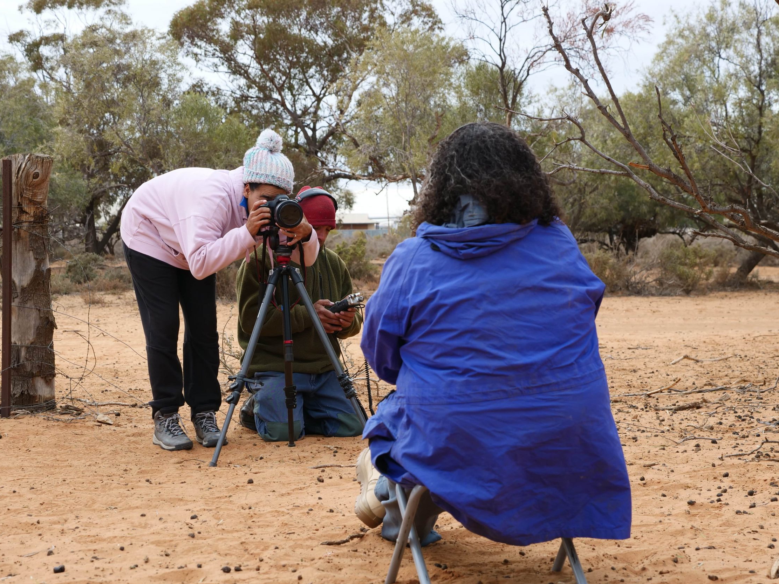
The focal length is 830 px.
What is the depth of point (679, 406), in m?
5.152
